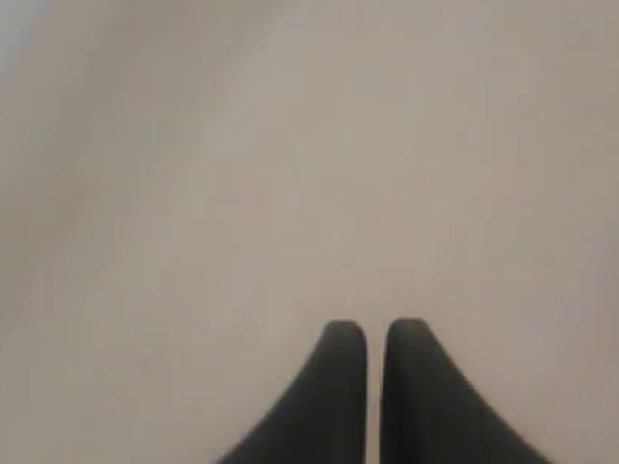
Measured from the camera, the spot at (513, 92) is 31.4 cm away.
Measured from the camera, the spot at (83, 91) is 44.6 cm away.
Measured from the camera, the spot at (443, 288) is 32.4 cm away.
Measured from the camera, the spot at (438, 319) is 32.4 cm away.
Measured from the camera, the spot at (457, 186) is 32.4 cm away.
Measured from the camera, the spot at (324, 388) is 9.3 cm away.
